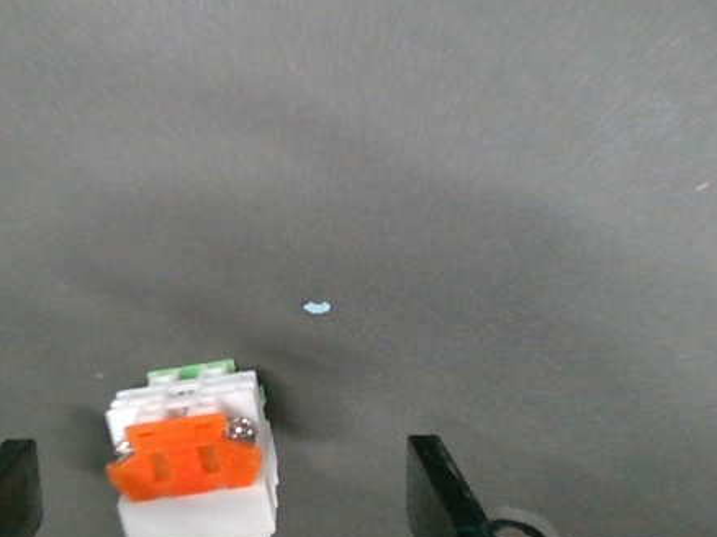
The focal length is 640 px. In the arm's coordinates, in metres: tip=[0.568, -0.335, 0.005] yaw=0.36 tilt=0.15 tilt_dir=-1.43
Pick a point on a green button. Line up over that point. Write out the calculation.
Green button: pixel (192, 472)
Spot straight below the gripper: (225, 479)
Error right in the picture ≈ -0.006 m
Error up in the picture ≈ 0.012 m
Picture right, in the arm's axes = (cos(yaw), sin(yaw)) = (cos(0.36), sin(0.36)) = (0.936, 0.352)
Picture up, in the arm's axes = (-sin(yaw), cos(yaw)) = (-0.352, 0.936)
Move = error right × picture right + error up × picture up = -0.006 × (0.936, 0.352) + 0.012 × (-0.352, 0.936) = (-0.010, 0.009) m
New position = tip + move = (0.568, -0.335) + (-0.010, 0.009) = (0.558, -0.326) m
Length of the move = √((-0.010)² + 0.009²) = 0.013 m
Lined up before moving (within 0.02 m)? 0.013 < 0.02, so yes
